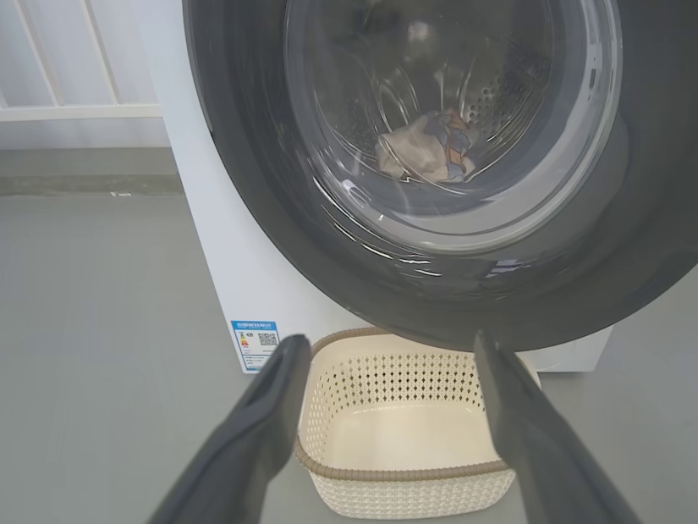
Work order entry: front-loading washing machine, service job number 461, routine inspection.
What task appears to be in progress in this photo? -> The gripper appears to be handling a basket in front of a machine with fabric inside its drum.
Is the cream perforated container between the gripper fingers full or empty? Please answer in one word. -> Empty
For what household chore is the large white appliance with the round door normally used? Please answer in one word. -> Laundry
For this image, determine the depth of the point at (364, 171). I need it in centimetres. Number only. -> 49.3
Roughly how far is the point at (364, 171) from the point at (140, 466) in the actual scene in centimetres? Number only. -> 48.1
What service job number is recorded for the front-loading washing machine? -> Job number 461
